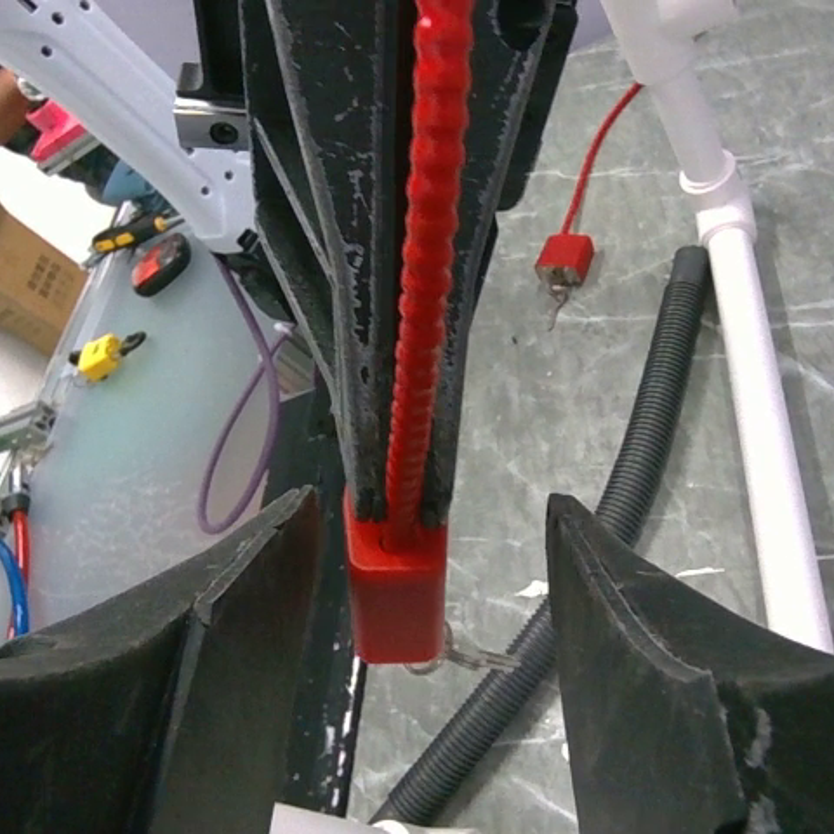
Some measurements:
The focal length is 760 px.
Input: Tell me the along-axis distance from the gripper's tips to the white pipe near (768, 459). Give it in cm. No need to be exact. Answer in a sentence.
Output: The forward offset of the white pipe near (768, 459) from the gripper's fingertips along the tool axis is 14cm.
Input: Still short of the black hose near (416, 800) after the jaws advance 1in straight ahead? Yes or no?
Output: no
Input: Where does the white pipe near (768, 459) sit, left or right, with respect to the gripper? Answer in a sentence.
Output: In this image, the white pipe near (768, 459) sits on the gripper's right.
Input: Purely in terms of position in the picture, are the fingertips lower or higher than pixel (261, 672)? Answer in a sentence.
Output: In the picture, the fingertips appear higher than pixel (261, 672).
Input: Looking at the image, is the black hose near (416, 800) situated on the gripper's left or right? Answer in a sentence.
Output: To grasp the black hose near (416, 800), the jaws have to slide left.
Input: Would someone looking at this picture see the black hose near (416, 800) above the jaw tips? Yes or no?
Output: No.
